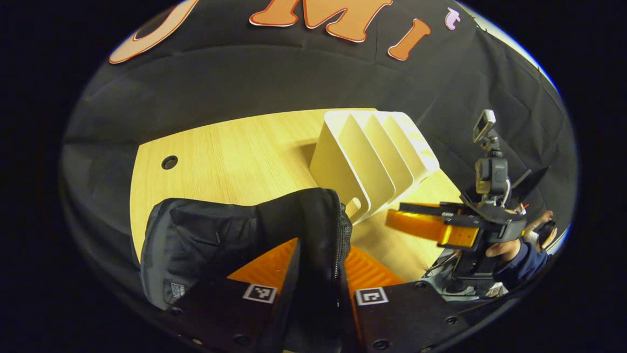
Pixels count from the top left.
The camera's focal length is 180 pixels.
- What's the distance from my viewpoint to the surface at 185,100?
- 37.0 centimeters
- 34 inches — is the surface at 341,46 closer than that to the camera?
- yes
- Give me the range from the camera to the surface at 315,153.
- 45.3 centimeters
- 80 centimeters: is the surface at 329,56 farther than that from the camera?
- no
